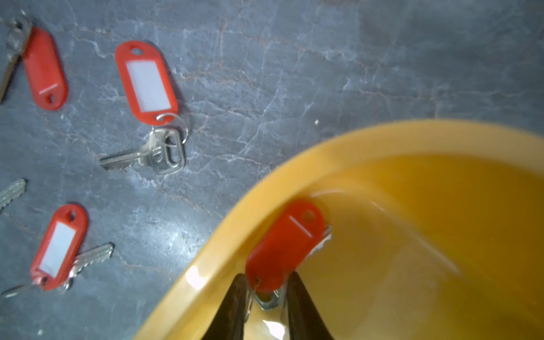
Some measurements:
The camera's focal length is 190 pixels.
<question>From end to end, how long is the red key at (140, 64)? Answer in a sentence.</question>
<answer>In real life, the red key at (140, 64) is about 4.9 centimetres long.</answer>
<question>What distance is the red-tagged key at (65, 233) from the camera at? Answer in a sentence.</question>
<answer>The red-tagged key at (65, 233) appears at a camera distance of 11.3 centimetres.</answer>
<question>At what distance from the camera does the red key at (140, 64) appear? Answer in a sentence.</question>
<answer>The range from the camera to the red key at (140, 64) is 10.3 centimetres.</answer>
